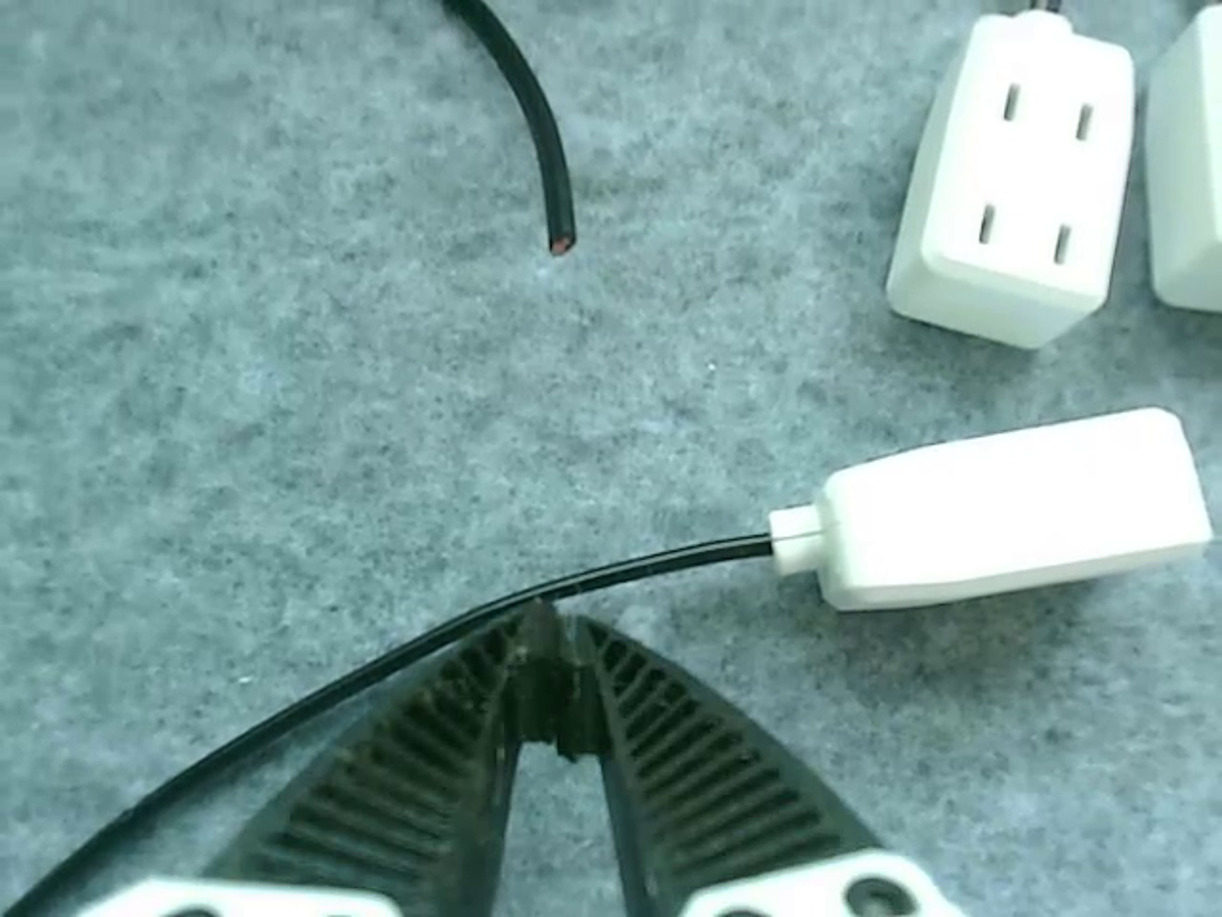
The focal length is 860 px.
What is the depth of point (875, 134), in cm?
15.8
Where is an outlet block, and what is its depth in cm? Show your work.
Position in the image: (1012, 182)
Edge pixels: (917, 153), (1124, 199)
Apparent size = √((1124 - 917)² + (199 - 153)²) = 212 px
Actual size ≈ 3.2 cm
Depth = focal length · actual size / apparent size = 860 · 3.2 / 212 = 13.0 cm
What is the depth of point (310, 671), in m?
0.140
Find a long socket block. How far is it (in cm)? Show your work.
Position in the image: (1012, 505)
Edge pixels: (976, 437), (1002, 592)
Apparent size = √((1002 - 976)² + (592 - 437)²) = 157 px
Actual size ≈ 2.2 cm
Depth = focal length · actual size / apparent size = 860 · 2.2 / 157 = 12.1 cm
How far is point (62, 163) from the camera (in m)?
0.160
